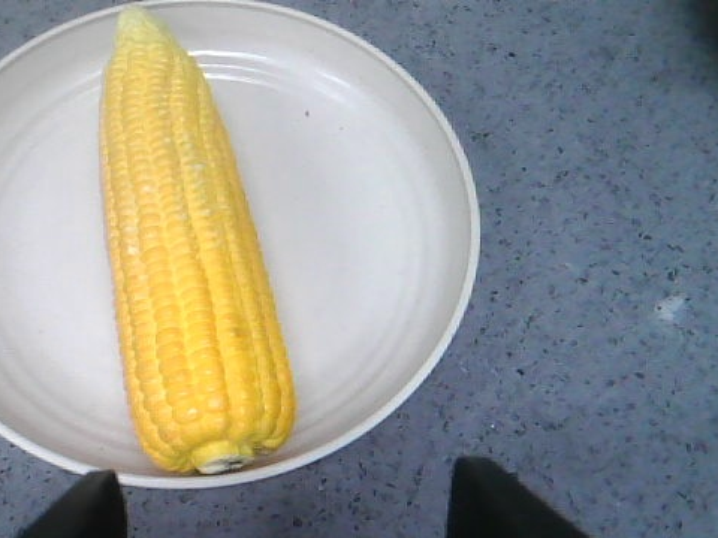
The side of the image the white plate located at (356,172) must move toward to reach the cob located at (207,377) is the left.
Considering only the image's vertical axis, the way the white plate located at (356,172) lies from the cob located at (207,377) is up.
